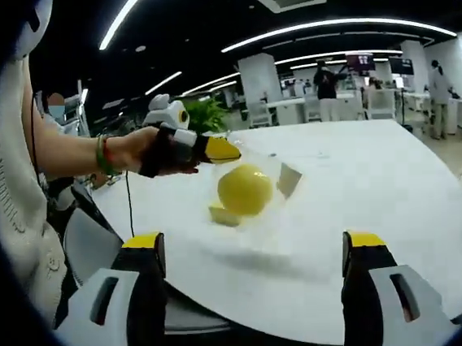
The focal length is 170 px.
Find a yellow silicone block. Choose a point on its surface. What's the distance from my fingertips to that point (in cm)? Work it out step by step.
Where the fingertips would meet: at (267, 230), depth ≈ 12.8 cm
Yellow silicone block: at (244, 188), depth ≈ 23.3 cm
Forward = object depth - fingertip depth = 23.3 - 12.8 = 10.5 cm
Right of the fingertips ≈ -2.3 cm
Down from the fingertips ≈ -1.6 cm
Straight-line distance = √(forward² + right² + down²) = √(10.5² + (-2.3)² + (-1.6)²) = 10.9 cm
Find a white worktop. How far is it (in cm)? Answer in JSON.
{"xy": [382, 179], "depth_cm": 37.2}
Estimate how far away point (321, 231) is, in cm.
29.2
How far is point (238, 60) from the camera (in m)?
5.03
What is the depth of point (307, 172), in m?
0.52
